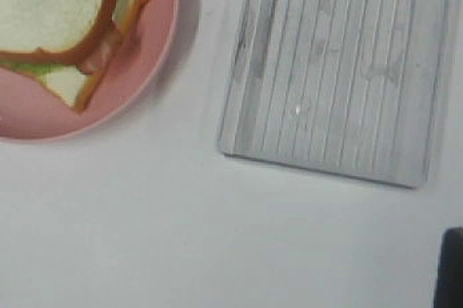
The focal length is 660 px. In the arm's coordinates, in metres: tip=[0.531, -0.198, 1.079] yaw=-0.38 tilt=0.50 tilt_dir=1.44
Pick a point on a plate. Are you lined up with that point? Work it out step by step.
Plate: pixel (3, 104)
Where the gripper would land: (256, 219)
Gap right in the image ~ -0.187 m
Gap up in the image ~ 0.083 m
Image right, in the arm's axes = (cos(yaw), sin(yaw)) = (cos(-0.38), sin(-0.38)) = (0.929, -0.371)
Image up, in the arm's axes = (-sin(yaw), cos(yaw)) = (0.371, 0.929)
Move = gap right * image right + gap up * image up = -0.187 * (0.929, -0.371) + 0.083 * (0.371, 0.929) = (-0.143, 0.146) m
New position = tip + move = (0.531, -0.198) + (-0.143, 0.146) = (0.388, -0.052) m
Length of the move = sqrt((-0.143)**2 + 0.146**2) = 0.204 m
Lined up (within 0.02 m)? 0.204 >= 0.02, so no
